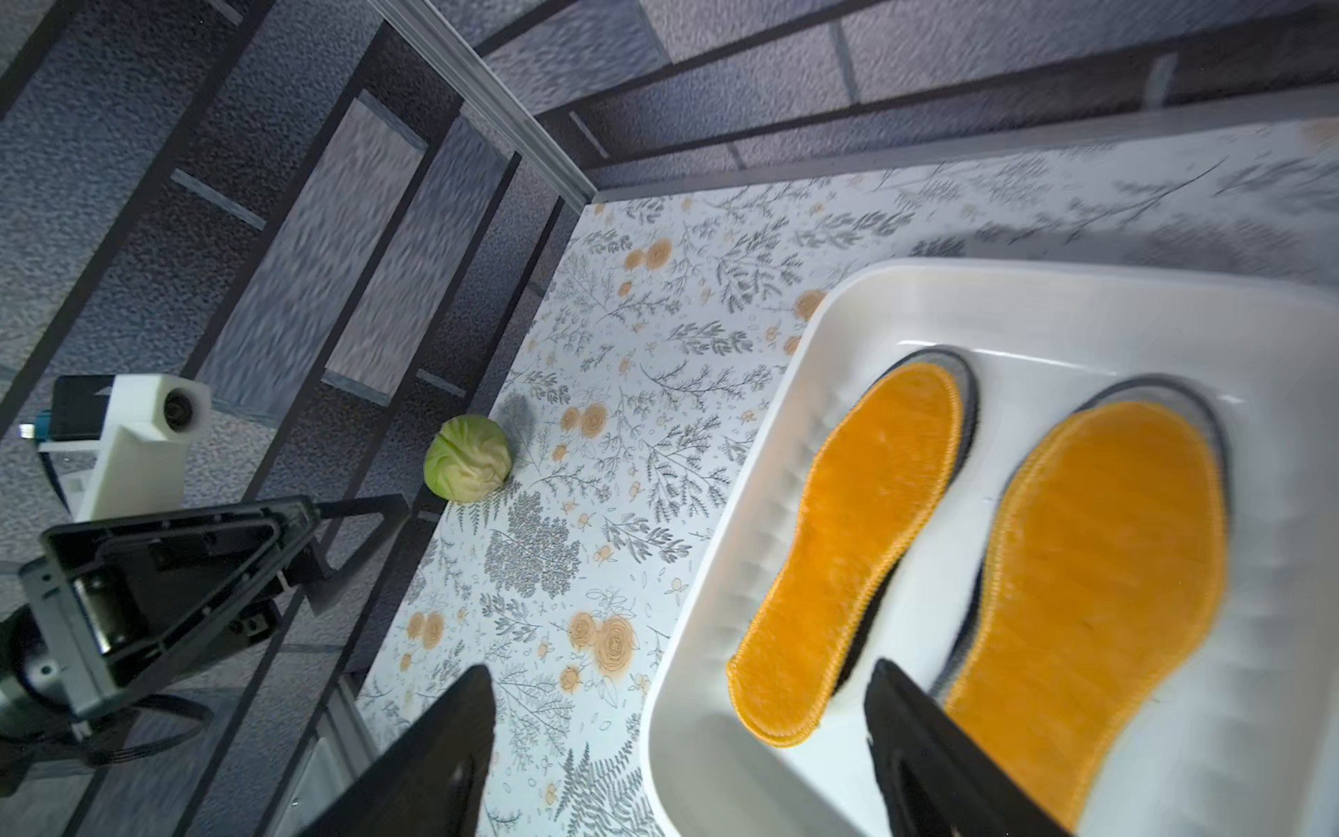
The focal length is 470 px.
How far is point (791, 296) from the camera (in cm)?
42.7
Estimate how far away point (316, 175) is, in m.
0.516
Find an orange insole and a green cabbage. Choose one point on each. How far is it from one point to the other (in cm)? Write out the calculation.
Orange insole: at (881, 472), depth ~ 29.3 cm
Green cabbage: at (467, 466), depth ~ 52.0 cm
Difference across the image ~ 35.9 cm
Depth difference = 52.0 - 29.3 = 22.7 cm
Straight-line distance = sqrt(difference across the image**2 + depth difference**2) = sqrt(35.9**2 + 22.7**2) = 42.5 cm
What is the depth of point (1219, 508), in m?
0.212
